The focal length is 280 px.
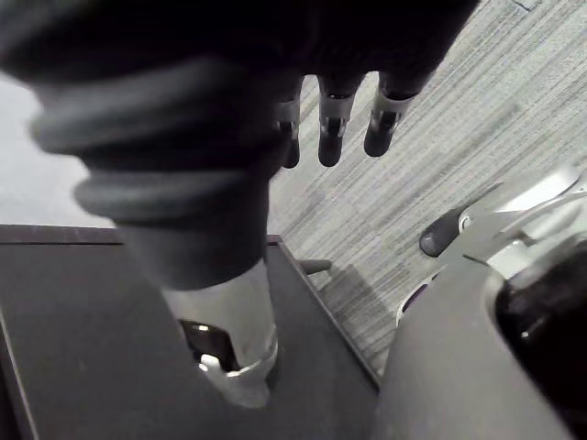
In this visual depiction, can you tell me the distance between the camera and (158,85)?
41 millimetres

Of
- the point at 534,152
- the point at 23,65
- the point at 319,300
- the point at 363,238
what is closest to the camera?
the point at 23,65

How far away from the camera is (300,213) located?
2.552ft

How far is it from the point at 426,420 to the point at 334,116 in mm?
141

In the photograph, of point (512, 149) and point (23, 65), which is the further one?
point (512, 149)

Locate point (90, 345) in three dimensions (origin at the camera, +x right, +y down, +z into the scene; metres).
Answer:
(-0.118, 0.069, 0.166)

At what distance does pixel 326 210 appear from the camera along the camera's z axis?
0.733m

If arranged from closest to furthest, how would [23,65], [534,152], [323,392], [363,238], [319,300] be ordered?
1. [23,65]
2. [323,392]
3. [319,300]
4. [534,152]
5. [363,238]

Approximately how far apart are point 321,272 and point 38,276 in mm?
624

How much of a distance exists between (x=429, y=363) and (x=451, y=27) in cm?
11.6

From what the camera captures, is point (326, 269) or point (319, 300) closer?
point (319, 300)

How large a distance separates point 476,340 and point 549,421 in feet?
0.115

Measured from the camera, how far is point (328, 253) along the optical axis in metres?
0.725

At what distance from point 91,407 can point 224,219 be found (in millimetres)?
158

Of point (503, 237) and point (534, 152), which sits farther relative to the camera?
point (534, 152)

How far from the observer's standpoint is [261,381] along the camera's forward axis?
0.309 feet

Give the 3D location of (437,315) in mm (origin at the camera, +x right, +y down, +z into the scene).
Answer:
(75, 42, 136)

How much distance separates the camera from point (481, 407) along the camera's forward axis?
0.088 m

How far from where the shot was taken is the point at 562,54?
0.482 meters

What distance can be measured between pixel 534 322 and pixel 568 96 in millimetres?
591

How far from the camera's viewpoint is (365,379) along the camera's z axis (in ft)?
1.110

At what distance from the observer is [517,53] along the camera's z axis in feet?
1.712

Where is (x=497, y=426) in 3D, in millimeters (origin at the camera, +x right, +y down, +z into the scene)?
(64, 59, 82)
